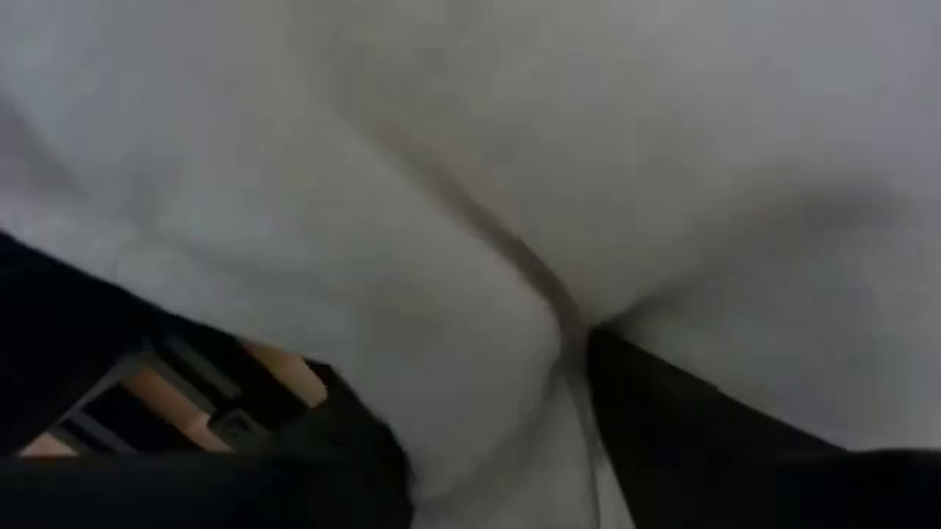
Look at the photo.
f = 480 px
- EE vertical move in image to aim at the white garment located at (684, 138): up
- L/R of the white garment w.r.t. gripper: right
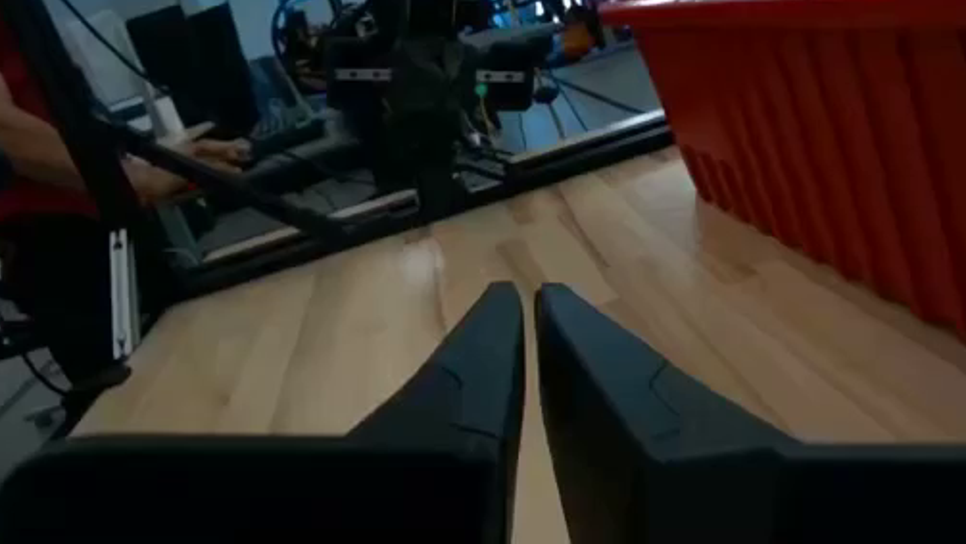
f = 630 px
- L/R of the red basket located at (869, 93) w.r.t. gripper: right
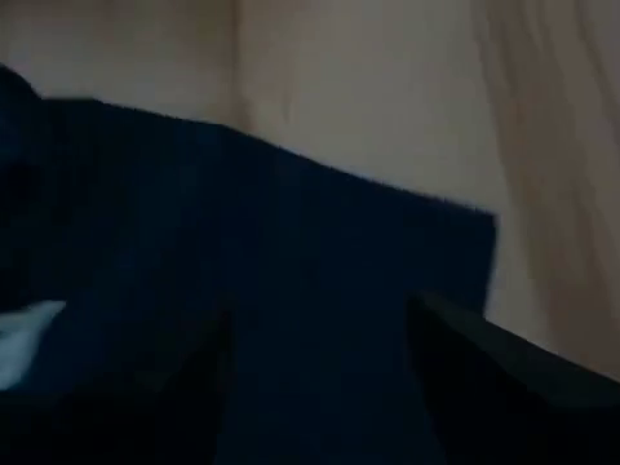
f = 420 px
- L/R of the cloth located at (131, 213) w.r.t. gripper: left
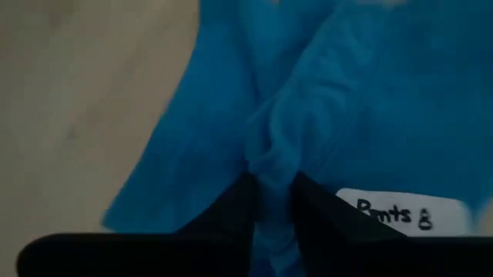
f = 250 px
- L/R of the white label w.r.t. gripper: right
